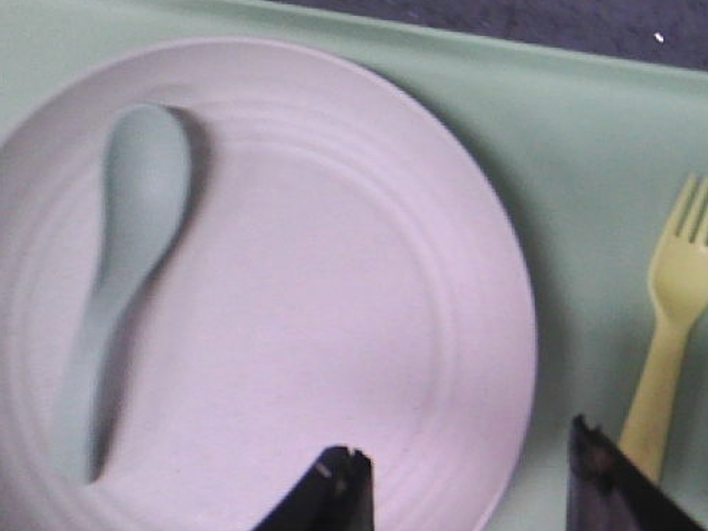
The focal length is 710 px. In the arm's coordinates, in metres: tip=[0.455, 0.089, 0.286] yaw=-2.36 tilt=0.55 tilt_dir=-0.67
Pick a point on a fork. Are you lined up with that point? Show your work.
Fork: at (685, 261)
Where the gripper would land: (496, 459)
Error right in the picture ≈ 0.075 m
Error up in the picture ≈ 0.075 m
Picture right, in the arm's axes = (cos(yaw), sin(yaw)) = (cos(-2.36), sin(-2.36)) = (-0.710, -0.704)
Picture up, in the arm's axes = (-sin(yaw), cos(yaw)) = (0.704, -0.710)
Move = error right × picture right + error up × picture up = 0.075 × (-0.710, -0.704) + 0.075 × (0.704, -0.710) = (0.000, -0.106) m
New position = tip + move = (0.455, 0.089) + (0.000, -0.106) = (0.455, -0.017) m
Distance to move = √(0.000² + (-0.106)²) = 0.106 m
Lined up (within 0.02 m)? 0.106 ≥ 0.02, so no
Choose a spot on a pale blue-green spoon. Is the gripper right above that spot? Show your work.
Pale blue-green spoon: at (147, 156)
Where the gripper would land: (496, 459)
Error right in the picture ≈ -0.136 m
Error up in the picture ≈ 0.120 m
Picture right, in the arm's axes = (cos(yaw), sin(yaw)) = (cos(-2.36), sin(-2.36)) = (-0.710, -0.704)
Picture up, in the arm's axes = (-sin(yaw), cos(yaw)) = (0.704, -0.710)
Move = error right × picture right + error up × picture up = -0.136 × (-0.710, -0.704) + 0.120 × (0.704, -0.710) = (0.181, 0.011) m
New position = tip + move = (0.455, 0.089) + (0.181, 0.011) = (0.636, 0.100) m
Distance to move = √(0.181² + 0.011²) = 0.181 m
Lined up (within 0.02 m)? 0.181 ≥ 0.02, so no
